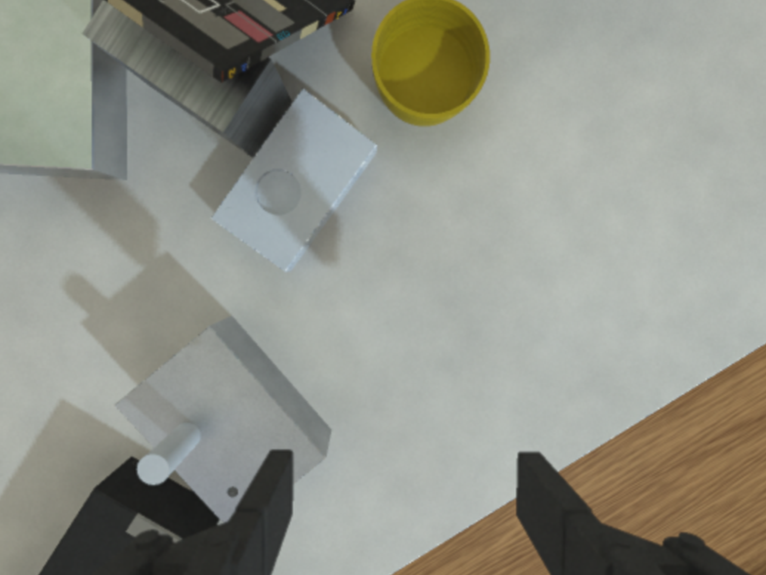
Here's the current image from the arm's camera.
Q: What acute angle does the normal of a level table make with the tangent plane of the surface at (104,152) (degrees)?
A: ~0 degrees
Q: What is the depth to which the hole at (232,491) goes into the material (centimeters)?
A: ~0.3 centimeters
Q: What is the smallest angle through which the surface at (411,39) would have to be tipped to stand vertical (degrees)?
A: ~89 degrees
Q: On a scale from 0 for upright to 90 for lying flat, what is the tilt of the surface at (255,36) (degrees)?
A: ~49 degrees
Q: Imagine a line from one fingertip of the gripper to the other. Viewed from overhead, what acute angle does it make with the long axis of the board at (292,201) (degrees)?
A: ~54 degrees
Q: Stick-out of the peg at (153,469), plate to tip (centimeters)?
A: ~2.8 centimeters
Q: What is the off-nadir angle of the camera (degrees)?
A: ~5 degrees
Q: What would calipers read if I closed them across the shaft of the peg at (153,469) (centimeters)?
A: ~1.1 centimeters
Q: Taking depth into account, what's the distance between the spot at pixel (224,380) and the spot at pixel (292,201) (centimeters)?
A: ~8.3 centimeters
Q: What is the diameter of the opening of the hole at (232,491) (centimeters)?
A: ~0.5 centimeters
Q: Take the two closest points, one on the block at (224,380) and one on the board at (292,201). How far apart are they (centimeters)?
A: ~3.5 centimeters
